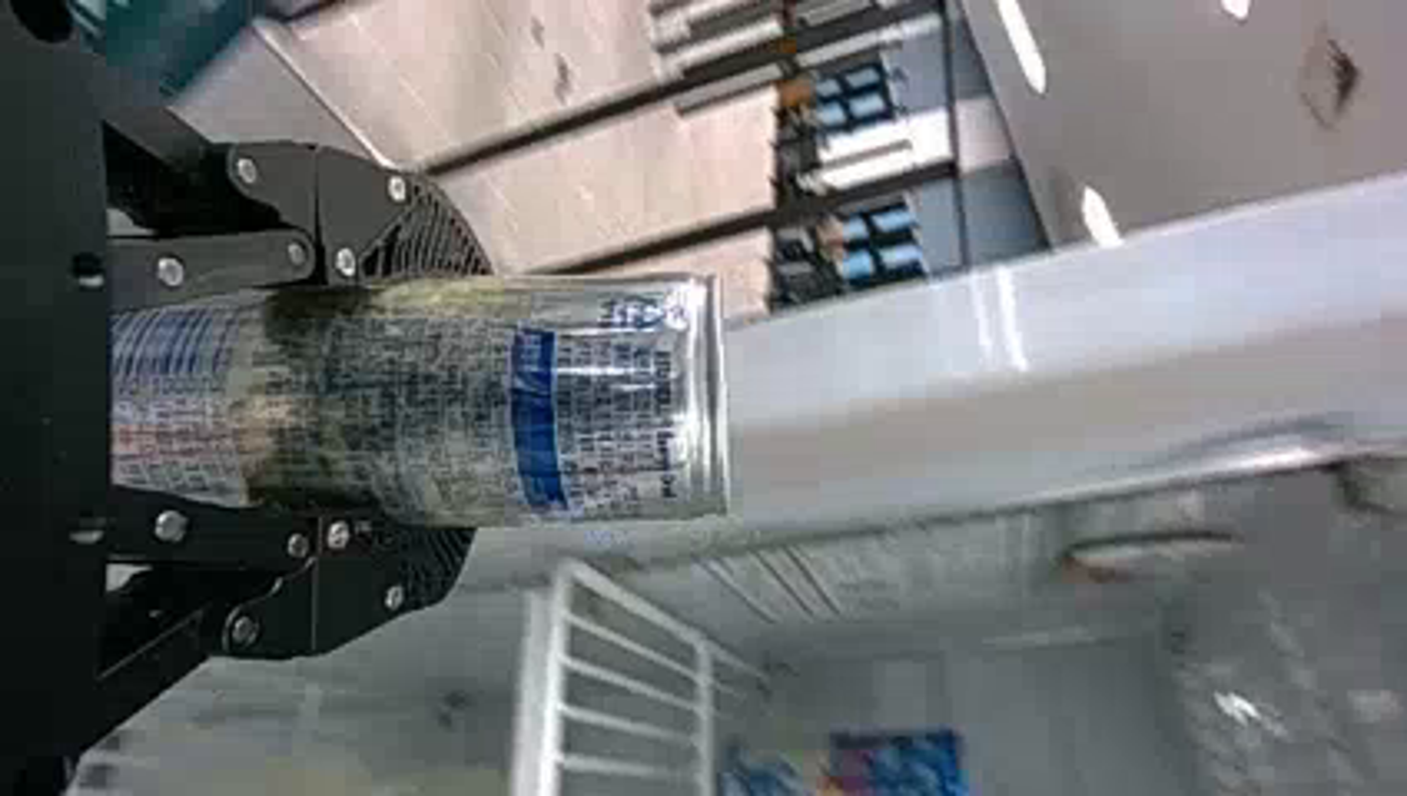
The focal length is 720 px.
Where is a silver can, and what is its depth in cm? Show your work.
Position in the image: (462, 402)
Opposite edges: (417, 283), (420, 522)
Size in pixels = √((420 − 417)² + (522 − 283)²) = 239 px
True size ≈ 4.8 cm
Depth = focal length × true size / size in pixels = 720 × 4.8 / 239 = 14.5 cm
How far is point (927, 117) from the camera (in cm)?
522.6
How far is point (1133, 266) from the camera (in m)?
0.199
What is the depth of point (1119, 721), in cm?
47.9
